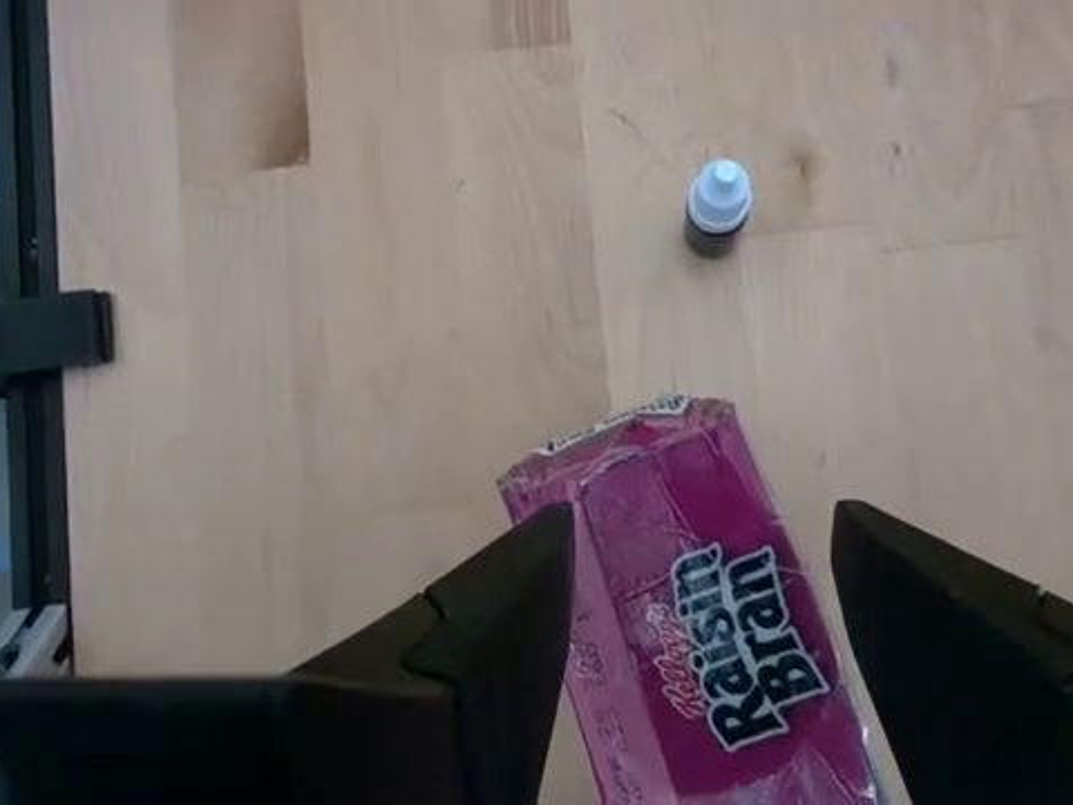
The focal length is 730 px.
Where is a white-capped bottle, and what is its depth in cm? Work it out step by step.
Pixel: (716, 202)
Edges: (687, 207), (752, 207)
Size in the image = 752 - 687 = 65 px
Real size ≈ 1.9 cm
Distance = focal length * real size / size in the image = 730 * 1.9 / 65 = 21.3 cm
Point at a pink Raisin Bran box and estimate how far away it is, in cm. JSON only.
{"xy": [682, 627], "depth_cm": 11.5}
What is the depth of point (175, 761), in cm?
3.6
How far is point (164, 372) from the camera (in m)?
0.240
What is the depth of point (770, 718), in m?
0.113
